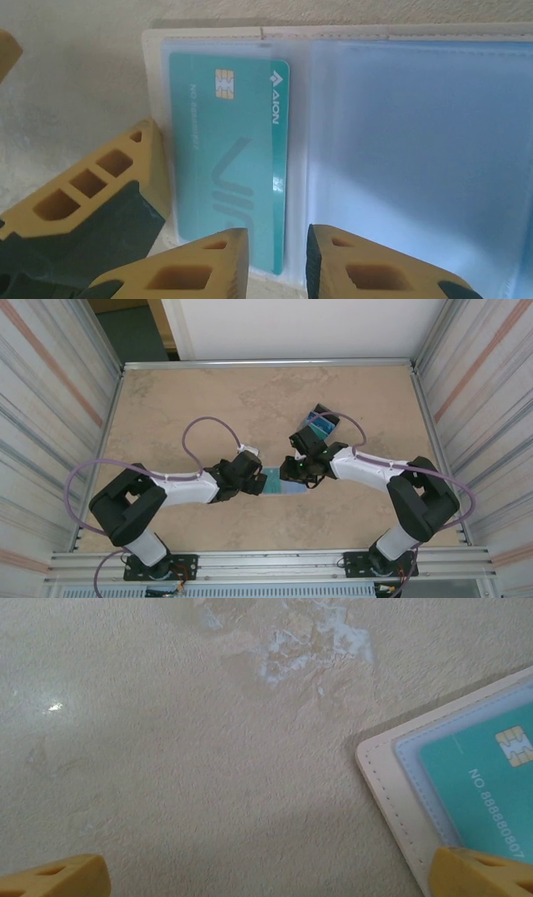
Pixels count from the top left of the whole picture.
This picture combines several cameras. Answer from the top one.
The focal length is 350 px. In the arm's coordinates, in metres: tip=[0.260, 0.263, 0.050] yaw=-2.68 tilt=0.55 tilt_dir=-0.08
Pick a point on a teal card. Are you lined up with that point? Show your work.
Teal card: pixel (233, 163)
Going straight down, the gripper lands at: (327, 193)
Gap right in the picture ~ -0.040 m
Gap up in the picture ~ 0.005 m
Picture right, in the arm's axes = (cos(yaw), sin(yaw)) = (cos(-2.68), sin(-2.68)) = (-0.895, -0.445)
Picture up, in the arm's axes = (-sin(yaw), cos(yaw)) = (0.445, -0.895)
Move = gap right * picture right + gap up * picture up = -0.040 * (-0.895, -0.445) + 0.005 * (0.445, -0.895) = (0.038, 0.013) m
New position = tip + move = (0.260, 0.263) + (0.038, 0.013) = (0.298, 0.276) m
Length of the move = sqrt(0.038**2 + 0.013**2) = 0.040 m
Lined up (within 0.02 m)? 0.040 >= 0.02, so no
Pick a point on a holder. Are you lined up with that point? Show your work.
Holder: pixel (438, 163)
Going straight down, the gripper lands at: (327, 193)
Gap right in the picture ~ 0.036 m
Gap up in the picture ~ 0.017 m
Picture right, in the arm's axes = (cos(yaw), sin(yaw)) = (cos(-2.68), sin(-2.68)) = (-0.895, -0.445)
Picture up, in the arm's axes = (-sin(yaw), cos(yaw)) = (0.445, -0.895)
Move = gap right * picture right + gap up * picture up = 0.036 * (-0.895, -0.445) + 0.017 * (0.445, -0.895) = (-0.025, -0.031) m
New position = tip + move = (0.260, 0.263) + (-0.025, -0.031) = (0.235, 0.232) m
Length of the move = sqrt((-0.025)**2 + (-0.031)**2) = 0.040 m
Lined up (within 0.02 m)? 0.040 >= 0.02, so no
